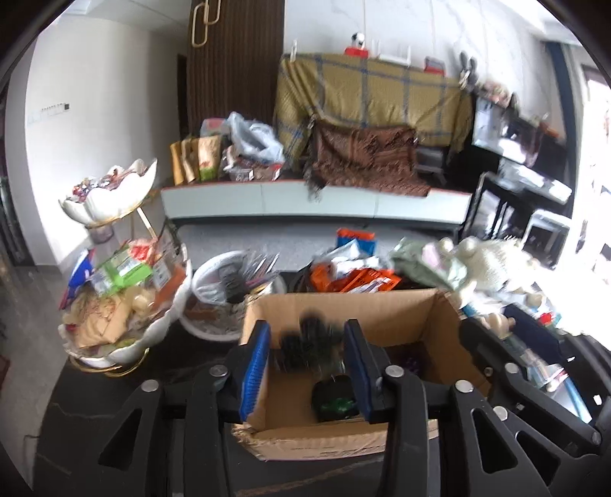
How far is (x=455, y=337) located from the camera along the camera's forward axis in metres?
0.22

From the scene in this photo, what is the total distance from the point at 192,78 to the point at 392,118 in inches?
54.68

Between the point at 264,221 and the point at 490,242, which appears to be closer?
the point at 490,242

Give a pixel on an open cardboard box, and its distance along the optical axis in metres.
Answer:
(344, 302), 0.245 metres

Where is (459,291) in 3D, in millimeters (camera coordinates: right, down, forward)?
(287, 47, 371)

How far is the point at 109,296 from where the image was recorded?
0.823 feet

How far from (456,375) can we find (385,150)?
1.43 m

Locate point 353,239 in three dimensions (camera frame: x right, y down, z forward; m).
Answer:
(0.079, -0.044, 0.388)

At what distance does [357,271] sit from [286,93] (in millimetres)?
1270

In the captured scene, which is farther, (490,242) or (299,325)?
(490,242)

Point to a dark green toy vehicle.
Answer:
[311, 342]

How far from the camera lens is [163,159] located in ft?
8.65

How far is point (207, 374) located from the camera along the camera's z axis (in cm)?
6.9

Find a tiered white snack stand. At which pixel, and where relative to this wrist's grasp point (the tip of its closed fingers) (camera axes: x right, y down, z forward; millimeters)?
(126,306), offset (-259, 24, 135)

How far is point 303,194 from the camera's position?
126.1cm

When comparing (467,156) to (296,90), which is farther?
(467,156)

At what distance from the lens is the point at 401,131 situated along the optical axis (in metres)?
1.21

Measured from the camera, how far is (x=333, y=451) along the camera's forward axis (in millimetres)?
160

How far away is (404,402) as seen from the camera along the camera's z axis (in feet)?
0.20

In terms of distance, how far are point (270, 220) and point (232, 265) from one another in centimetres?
96.3
